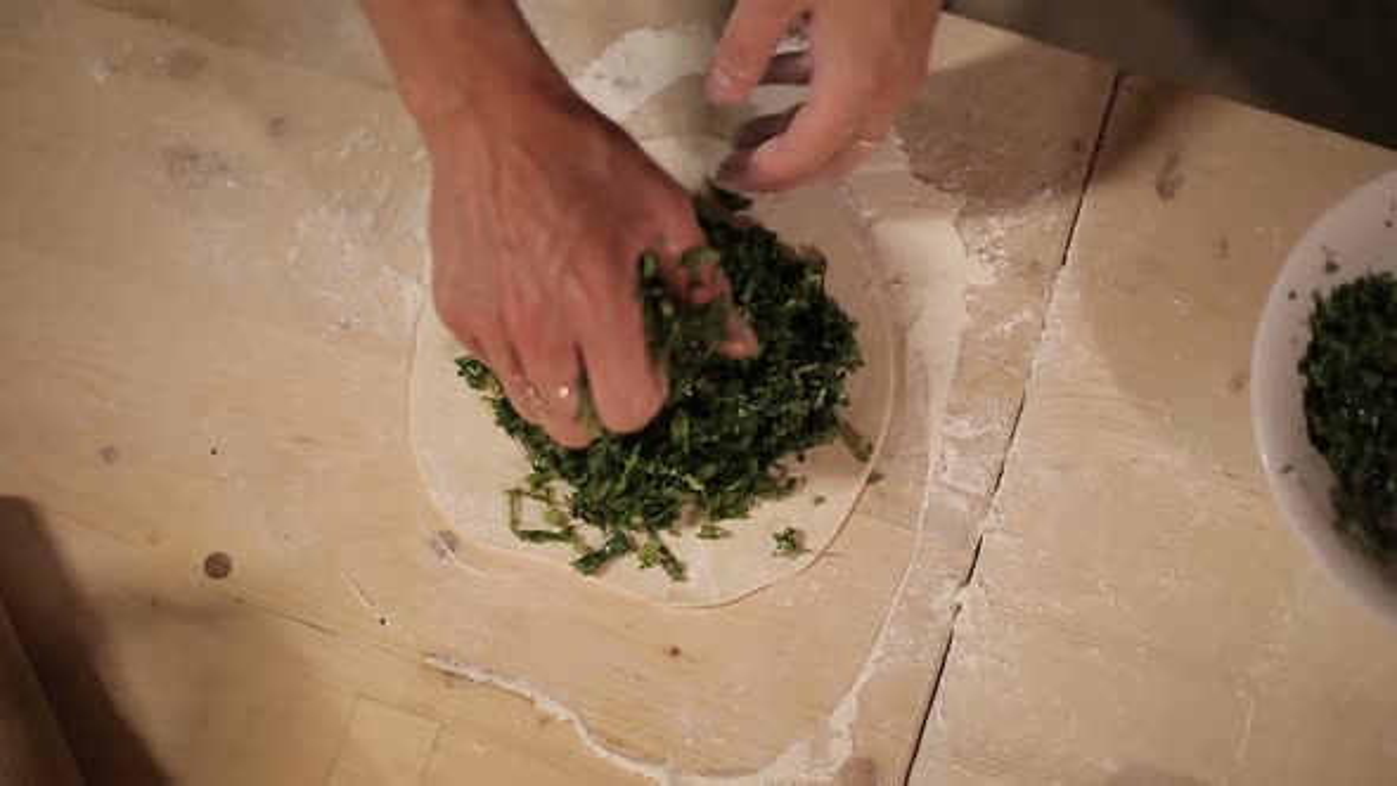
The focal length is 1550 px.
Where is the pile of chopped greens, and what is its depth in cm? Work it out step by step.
Pixel: (699, 413)
Edges: (567, 540), (822, 261)
Span in pixels = √((822 - 567)² + (540 - 261)²) = 378 px
Real span ≈ 18.2 cm
Depth = focal length · real span / span in pixels = 1550 · 18.2 / 378 = 74.6 cm
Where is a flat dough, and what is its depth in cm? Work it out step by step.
Pixel: (713, 564)
Edges: (439, 507), (889, 342)
Span in pixels = √((889 - 439)² + (507 - 342)²) = 479 px
Real span ≈ 24.4 cm
Depth = focal length · real span / span in pixels = 1550 · 24.4 / 479 = 79.0 cm
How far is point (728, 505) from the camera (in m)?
0.758
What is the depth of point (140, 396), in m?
0.821
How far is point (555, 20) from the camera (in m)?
0.847
